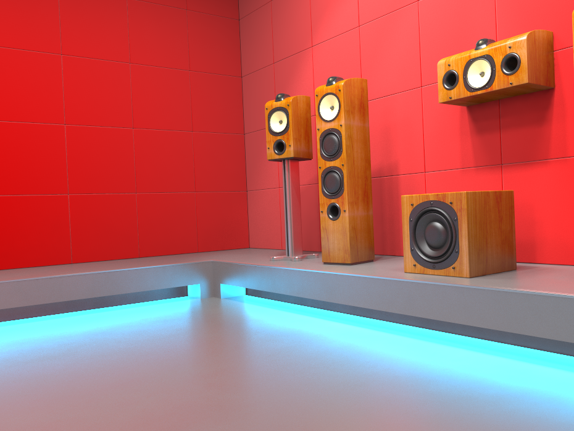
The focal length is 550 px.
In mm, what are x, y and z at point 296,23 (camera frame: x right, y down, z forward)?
(73, -1452, 4148)

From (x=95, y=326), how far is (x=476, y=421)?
2.12m

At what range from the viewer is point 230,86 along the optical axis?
4749mm

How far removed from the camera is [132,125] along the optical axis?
4.24m

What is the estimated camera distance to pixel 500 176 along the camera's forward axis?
2.80 meters

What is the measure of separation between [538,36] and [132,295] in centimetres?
277

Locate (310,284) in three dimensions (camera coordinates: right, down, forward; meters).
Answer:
(0.12, 0.36, 2.85)

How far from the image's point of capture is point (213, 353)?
221cm

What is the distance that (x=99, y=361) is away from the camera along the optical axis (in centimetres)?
217

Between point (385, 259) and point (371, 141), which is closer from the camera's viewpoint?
point (385, 259)

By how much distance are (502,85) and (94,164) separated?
2.88m

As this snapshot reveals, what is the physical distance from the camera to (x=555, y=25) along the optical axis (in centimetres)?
254

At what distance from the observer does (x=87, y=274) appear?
3.24 meters

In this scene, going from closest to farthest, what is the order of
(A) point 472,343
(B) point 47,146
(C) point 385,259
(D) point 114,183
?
(A) point 472,343, (C) point 385,259, (B) point 47,146, (D) point 114,183

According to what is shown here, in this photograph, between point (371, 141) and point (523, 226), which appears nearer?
point (523, 226)

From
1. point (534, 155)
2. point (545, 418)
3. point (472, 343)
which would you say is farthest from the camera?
point (534, 155)

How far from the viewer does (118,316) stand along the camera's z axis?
10.4 feet

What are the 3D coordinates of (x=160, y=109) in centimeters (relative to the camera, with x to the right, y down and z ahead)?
(-101, -85, 438)

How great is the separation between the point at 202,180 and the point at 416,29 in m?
2.16

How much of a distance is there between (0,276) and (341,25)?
8.84 ft

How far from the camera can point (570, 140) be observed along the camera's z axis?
8.22ft

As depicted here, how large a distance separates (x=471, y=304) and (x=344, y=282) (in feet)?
2.34

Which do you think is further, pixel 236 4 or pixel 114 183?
pixel 236 4
